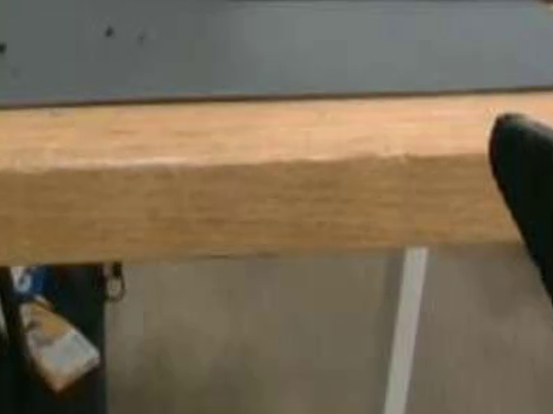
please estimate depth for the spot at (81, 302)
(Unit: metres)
1.34
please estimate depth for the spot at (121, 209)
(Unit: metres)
0.17
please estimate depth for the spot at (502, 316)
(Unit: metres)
1.59
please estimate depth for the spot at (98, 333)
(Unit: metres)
1.27
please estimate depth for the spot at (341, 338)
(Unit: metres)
1.49
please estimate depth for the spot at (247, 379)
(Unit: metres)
1.36
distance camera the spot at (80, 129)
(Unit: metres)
0.18
